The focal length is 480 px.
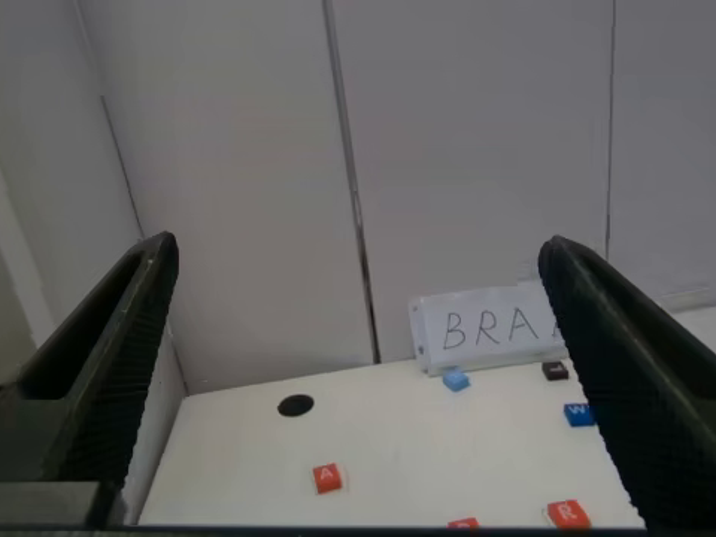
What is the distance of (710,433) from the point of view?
2.95 inches

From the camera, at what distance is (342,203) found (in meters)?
0.750

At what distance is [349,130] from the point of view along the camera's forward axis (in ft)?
2.349

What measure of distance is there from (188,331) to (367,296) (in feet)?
1.018

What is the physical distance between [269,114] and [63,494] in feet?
2.268

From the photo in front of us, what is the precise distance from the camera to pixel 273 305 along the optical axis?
797 mm

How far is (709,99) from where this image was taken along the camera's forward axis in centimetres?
78.6

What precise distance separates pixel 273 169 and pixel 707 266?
0.767 m

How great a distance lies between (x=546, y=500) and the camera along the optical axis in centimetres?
54.7

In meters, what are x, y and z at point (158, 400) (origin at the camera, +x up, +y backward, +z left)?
(-0.206, -0.727, 0.311)

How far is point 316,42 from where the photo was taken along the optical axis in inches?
26.33

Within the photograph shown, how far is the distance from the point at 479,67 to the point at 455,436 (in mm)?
521

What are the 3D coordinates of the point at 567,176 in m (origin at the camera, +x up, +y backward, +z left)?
(0.145, -0.789, -0.329)

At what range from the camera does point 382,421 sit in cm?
70.3

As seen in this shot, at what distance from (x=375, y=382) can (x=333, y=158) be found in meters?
0.365

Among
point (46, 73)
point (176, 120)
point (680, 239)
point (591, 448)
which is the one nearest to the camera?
point (46, 73)

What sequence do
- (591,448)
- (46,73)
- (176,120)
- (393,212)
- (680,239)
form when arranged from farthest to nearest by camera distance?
(680,239)
(393,212)
(176,120)
(591,448)
(46,73)

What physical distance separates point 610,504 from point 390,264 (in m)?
0.427

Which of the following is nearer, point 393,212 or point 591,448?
point 591,448

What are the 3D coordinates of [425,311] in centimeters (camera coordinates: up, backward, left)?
(-7.0, -80.9, -11.0)

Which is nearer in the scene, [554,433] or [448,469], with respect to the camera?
[448,469]

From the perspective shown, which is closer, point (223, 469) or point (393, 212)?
point (223, 469)

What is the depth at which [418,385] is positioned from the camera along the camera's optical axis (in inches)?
30.60
